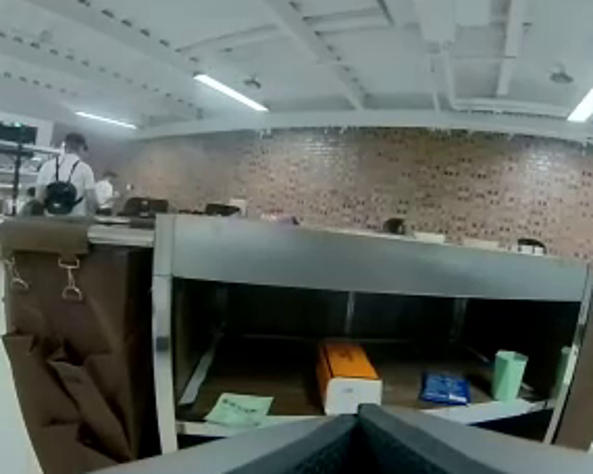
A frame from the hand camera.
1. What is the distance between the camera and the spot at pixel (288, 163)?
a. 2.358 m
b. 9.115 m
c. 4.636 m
c
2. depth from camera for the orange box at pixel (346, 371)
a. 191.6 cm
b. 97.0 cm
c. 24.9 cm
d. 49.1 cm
d
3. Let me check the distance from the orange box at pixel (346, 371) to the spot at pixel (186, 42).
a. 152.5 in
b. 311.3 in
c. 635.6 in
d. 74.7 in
a
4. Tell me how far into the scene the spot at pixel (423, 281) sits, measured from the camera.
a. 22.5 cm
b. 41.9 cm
b
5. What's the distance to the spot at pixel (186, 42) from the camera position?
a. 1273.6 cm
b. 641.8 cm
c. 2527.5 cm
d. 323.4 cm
d
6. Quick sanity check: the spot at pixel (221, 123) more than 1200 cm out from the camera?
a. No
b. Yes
a
